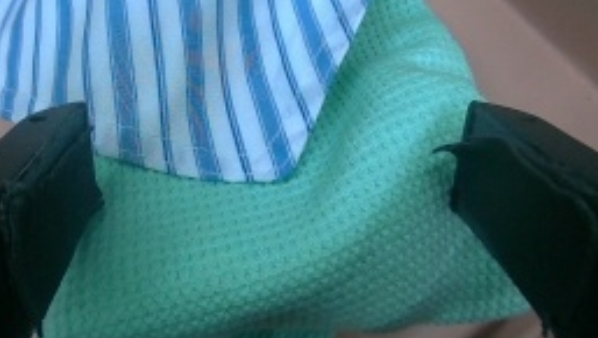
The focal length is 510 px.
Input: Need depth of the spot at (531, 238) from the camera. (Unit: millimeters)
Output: Around 81 mm.
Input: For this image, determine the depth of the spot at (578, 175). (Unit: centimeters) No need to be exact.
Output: Estimated at 7 cm.
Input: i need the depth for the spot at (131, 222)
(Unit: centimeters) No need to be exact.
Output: Around 10 cm.
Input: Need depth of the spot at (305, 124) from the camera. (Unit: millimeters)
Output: Roughly 106 mm from the viewpoint.
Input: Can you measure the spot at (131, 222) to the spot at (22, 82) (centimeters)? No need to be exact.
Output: Roughly 4 cm.
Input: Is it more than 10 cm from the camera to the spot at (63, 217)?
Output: no
